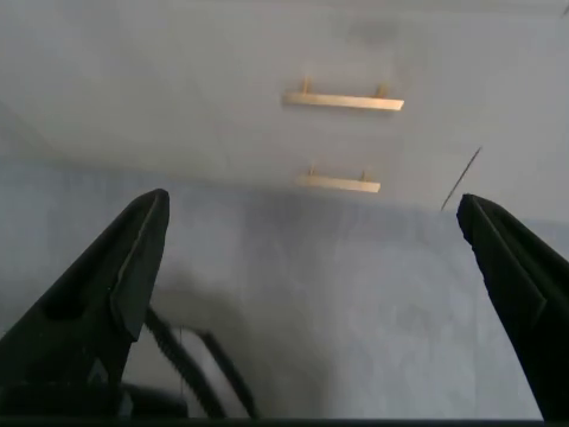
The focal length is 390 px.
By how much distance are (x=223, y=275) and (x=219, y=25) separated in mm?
541

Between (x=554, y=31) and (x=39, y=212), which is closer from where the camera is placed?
(x=554, y=31)

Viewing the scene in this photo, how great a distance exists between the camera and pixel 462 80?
417mm

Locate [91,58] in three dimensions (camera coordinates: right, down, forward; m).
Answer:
(-0.251, -0.201, 0.499)

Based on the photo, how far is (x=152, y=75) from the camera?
20.07 inches

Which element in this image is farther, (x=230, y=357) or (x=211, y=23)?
(x=230, y=357)

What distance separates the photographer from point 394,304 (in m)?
0.758

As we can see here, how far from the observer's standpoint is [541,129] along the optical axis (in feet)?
1.530

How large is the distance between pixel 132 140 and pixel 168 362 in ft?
1.431

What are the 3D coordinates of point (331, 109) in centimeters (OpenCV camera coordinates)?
(6.1, -13.5, 50.2)

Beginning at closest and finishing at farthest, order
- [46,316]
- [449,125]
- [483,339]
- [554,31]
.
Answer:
1. [46,316]
2. [554,31]
3. [449,125]
4. [483,339]

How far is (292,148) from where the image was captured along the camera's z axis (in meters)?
0.608

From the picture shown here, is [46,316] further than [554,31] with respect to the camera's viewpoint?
No

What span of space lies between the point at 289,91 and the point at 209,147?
22.3 centimetres

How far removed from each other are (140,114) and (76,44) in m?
0.141

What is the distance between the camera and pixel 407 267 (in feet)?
2.570

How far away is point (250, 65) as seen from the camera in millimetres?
459

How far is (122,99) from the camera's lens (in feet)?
1.883

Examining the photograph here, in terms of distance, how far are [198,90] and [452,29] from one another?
1.048 feet

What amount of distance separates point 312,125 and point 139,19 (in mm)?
248

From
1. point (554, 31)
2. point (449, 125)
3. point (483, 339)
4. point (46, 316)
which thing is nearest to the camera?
point (46, 316)

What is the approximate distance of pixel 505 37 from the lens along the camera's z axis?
361mm

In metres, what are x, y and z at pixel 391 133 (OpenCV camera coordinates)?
(0.147, -0.109, 0.523)
